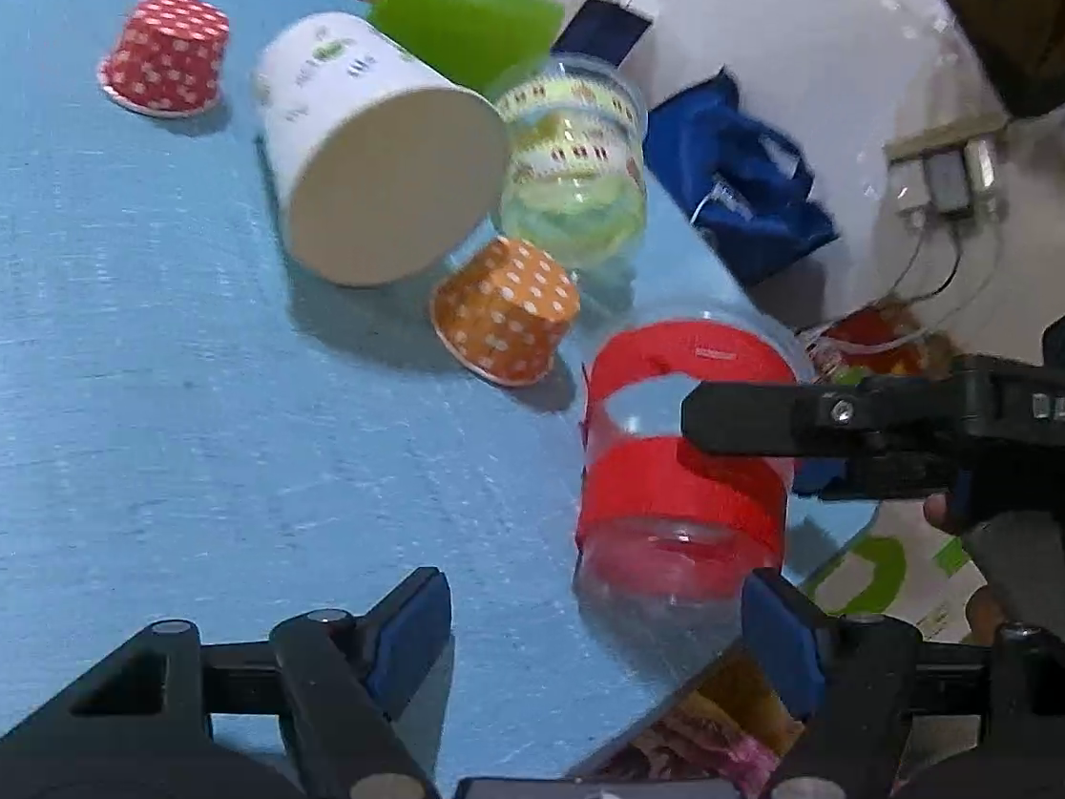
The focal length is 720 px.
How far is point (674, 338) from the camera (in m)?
0.203
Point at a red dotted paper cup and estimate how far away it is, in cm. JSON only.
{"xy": [163, 63], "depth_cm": 18.9}
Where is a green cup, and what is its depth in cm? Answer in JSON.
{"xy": [470, 29], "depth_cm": 28.3}
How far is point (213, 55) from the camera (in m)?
0.202
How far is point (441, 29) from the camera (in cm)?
28.1
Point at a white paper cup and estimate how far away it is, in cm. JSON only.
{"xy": [386, 157], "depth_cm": 17.8}
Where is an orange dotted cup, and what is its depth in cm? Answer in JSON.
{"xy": [502, 313], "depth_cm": 22.0}
